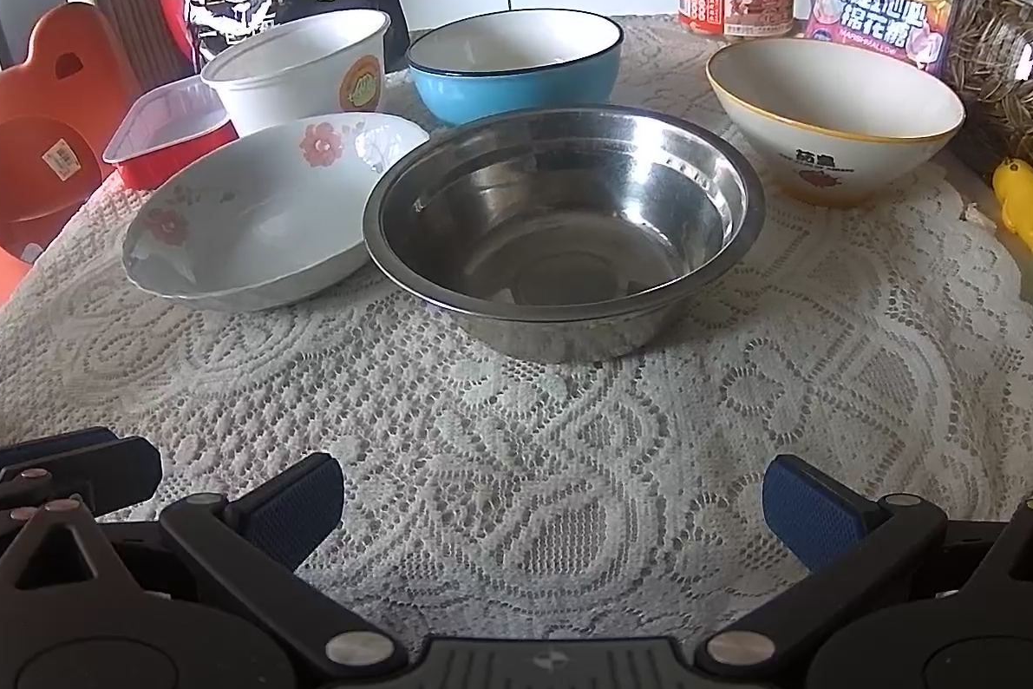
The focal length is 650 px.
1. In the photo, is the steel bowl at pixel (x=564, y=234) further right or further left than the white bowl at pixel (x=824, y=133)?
left
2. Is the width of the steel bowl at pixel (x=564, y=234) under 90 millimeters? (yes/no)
No.
